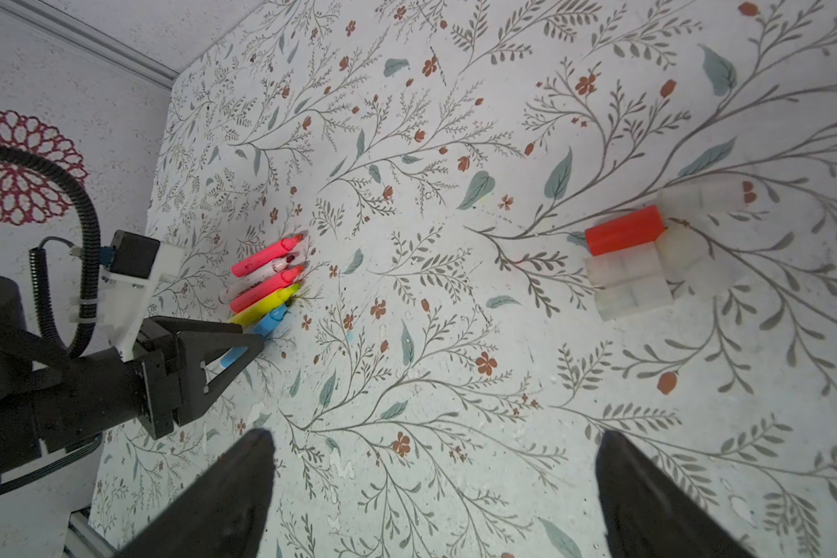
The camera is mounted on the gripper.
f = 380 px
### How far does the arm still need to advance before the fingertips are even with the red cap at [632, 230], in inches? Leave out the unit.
5

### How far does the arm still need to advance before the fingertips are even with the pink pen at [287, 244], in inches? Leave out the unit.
11

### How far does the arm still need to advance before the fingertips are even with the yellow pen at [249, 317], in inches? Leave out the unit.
10

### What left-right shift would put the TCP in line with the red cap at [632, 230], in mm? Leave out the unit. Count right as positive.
+107

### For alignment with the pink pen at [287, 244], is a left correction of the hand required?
Yes

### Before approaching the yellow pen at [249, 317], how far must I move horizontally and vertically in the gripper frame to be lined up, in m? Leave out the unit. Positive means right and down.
(-0.19, +0.16)

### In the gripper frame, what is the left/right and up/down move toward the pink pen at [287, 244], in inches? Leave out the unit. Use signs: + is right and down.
(-6, +4)

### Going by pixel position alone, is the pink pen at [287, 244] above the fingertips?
Yes

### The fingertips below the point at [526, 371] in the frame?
Yes

